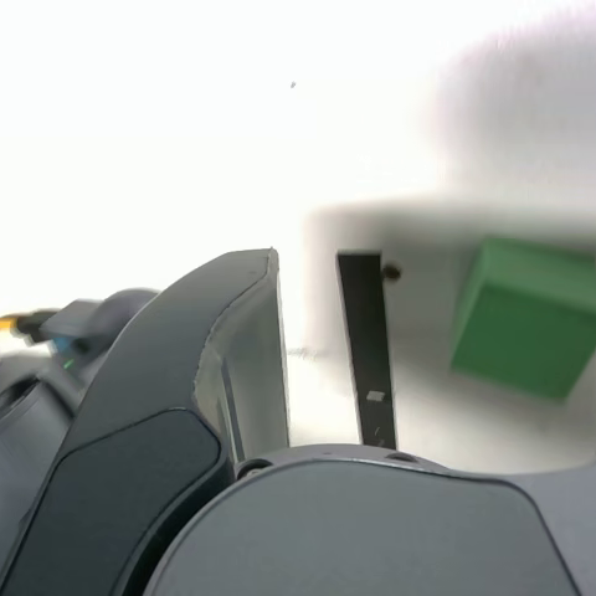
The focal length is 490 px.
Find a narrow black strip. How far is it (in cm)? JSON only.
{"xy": [358, 270], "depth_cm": 21.5}
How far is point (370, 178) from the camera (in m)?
0.192
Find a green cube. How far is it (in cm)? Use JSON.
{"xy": [534, 313], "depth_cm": 15.5}
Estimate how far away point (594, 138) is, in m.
0.157
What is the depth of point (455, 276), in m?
0.199
